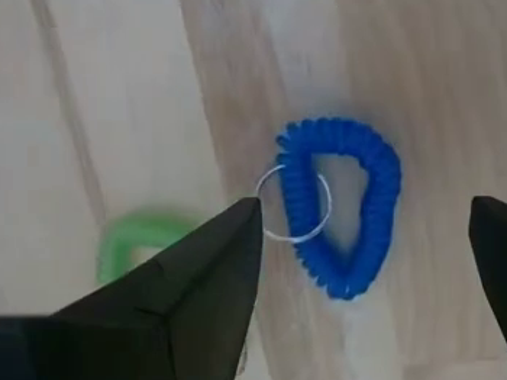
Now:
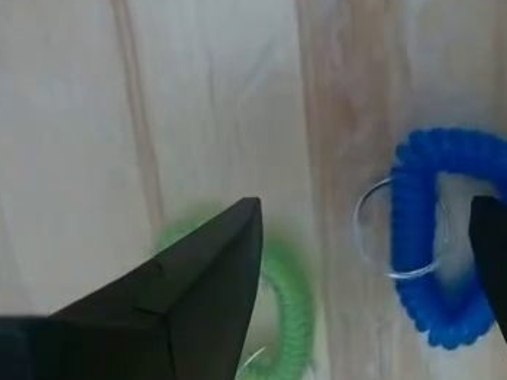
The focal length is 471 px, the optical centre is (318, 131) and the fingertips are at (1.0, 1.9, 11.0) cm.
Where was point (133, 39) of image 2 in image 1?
[66, 76]
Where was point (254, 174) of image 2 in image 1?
[173, 172]
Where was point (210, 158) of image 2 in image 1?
[138, 164]
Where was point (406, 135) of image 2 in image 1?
[283, 126]
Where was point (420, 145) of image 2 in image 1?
[297, 134]
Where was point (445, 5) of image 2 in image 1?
[301, 25]
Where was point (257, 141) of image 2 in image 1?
[172, 145]
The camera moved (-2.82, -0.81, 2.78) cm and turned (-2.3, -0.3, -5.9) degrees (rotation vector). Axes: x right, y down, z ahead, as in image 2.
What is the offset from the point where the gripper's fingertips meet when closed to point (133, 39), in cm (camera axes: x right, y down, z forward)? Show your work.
Match in image 1: (66, 76)
Lens distortion: small
With the camera's turn undone = (66, 76) rotated by (2.3, 0.3, 5.9) degrees = (75, 31)
Disparity in x = 75 - 133 = -58 px
Pixels from centre = 75 - 318 = -243 px
Depth = (focal length * move right - pixels from centre * move ahead) / disparity = (471 * (-2.82) - (-243) * 2.78) / (-58) = (-1328.22 - (-675.54)) / (-58) = -652.68 / (-58) = 11.3 cm
Right of the camera = (x - centre x) * depth / focal length = (133 - 318) * 11.3 / 471 = -4.4 cm
Down from the camera = (y - centre y) * depth / focal length = (39 - 131) * 11.3 / 471 = -2.2 cm
Offset = (right, down, depth) - fingertips = (-4.4, -2.2, 11.3) - (1.0, 1.9, 11.0) = (-5.4, -4.1, 0.3) cm
If I closed now, would that point be between the fingertips? no
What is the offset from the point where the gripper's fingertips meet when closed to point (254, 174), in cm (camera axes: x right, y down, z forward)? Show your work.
Match in image 1: (173, 172)
Lens distortion: small
With the camera's turn undone = (173, 172) rotated by (2.3, 0.3, 5.9) degrees = (174, 138)
Disparity in x = 174 - 254 = -80 px
Pixels from centre = 174 - 318 = -144 px
Depth = (focal length * move right - pixels from centre * move ahead) / disparity = (471 * (-2.82) - (-144) * 2.78) / (-80) = (-1328.22 - (-400.32)) / (-80) = -927.9 / (-80) = 11.6 cm
Right of the camera = (x - centre x) * depth / focal length = (254 - 318) * 11.6 / 471 = -1.6 cm
Down from the camera = (y - centre y) * depth / focal length = (174 - 131) * 11.6 / 471 = 1.1 cm
Offset = (right, down, depth) - fingertips = (-1.6, 1.1, 11.6) - (1.0, 1.9, 11.0) = (-2.6, -0.8, 0.6) cm
If I closed now, would that point be between the fingertips? maybe
